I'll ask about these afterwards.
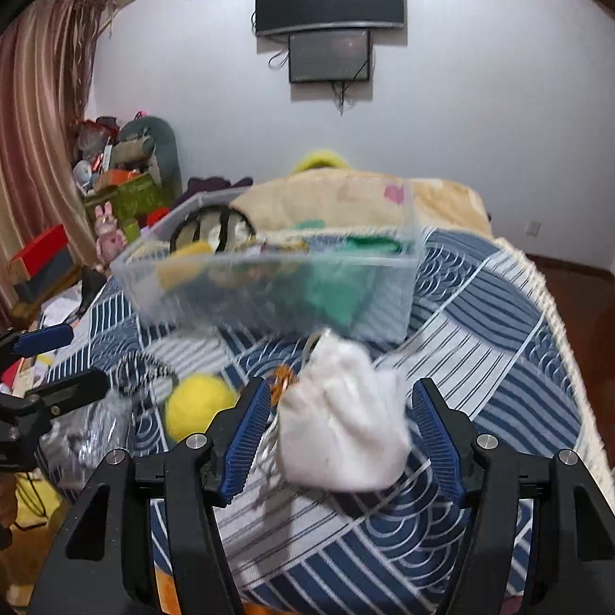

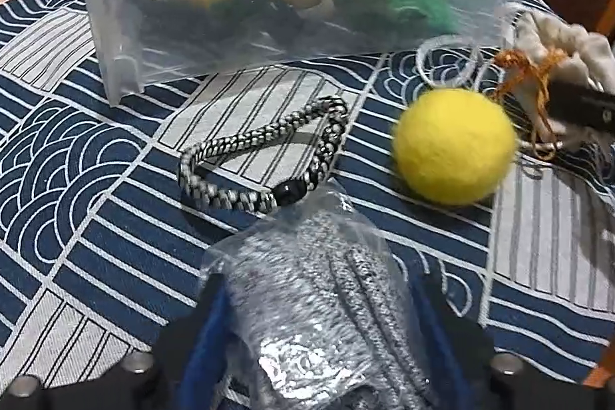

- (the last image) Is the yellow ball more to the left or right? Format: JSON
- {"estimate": "right"}
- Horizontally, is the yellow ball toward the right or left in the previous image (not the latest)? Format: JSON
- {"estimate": "left"}
